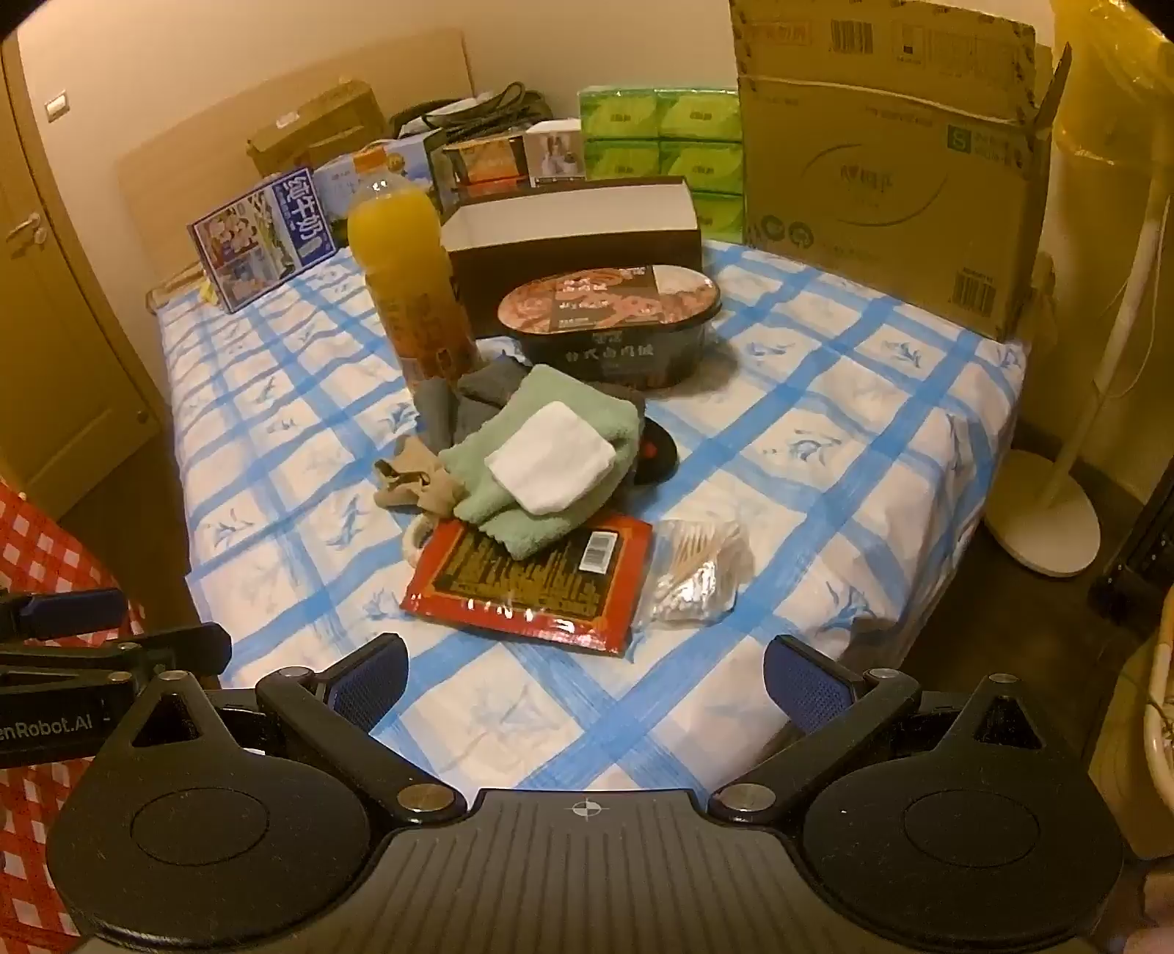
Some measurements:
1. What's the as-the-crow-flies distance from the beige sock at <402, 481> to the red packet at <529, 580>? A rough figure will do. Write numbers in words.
fifteen centimetres
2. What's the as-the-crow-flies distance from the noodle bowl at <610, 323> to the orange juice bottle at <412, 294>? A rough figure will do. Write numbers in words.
nineteen centimetres
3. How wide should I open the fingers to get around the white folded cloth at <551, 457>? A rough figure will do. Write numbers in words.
seven centimetres
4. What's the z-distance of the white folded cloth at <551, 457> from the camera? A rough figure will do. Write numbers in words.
thirty-eight centimetres
